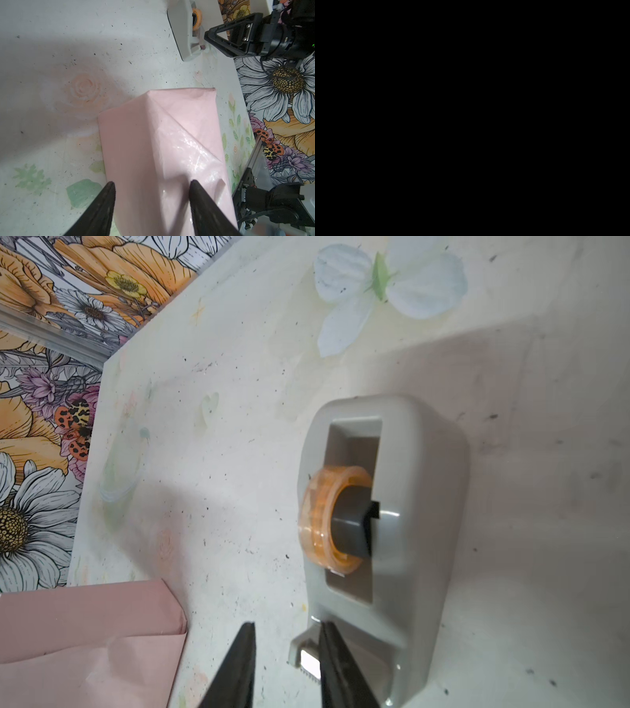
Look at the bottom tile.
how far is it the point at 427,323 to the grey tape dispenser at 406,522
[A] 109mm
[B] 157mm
A
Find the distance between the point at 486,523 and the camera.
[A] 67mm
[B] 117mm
B
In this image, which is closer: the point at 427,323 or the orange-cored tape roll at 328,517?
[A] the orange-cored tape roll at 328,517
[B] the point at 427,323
A
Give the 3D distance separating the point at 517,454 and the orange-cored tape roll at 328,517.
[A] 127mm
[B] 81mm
B
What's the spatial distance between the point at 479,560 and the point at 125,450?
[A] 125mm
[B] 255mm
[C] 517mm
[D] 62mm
C
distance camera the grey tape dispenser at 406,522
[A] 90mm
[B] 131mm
A
